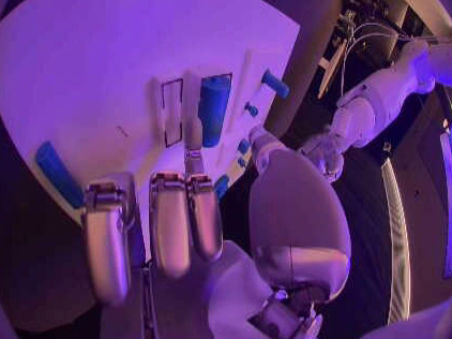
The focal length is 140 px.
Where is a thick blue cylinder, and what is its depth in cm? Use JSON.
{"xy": [214, 92], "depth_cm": 12.0}
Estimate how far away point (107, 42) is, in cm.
6.1
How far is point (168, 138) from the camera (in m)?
0.135
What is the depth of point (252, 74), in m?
0.195
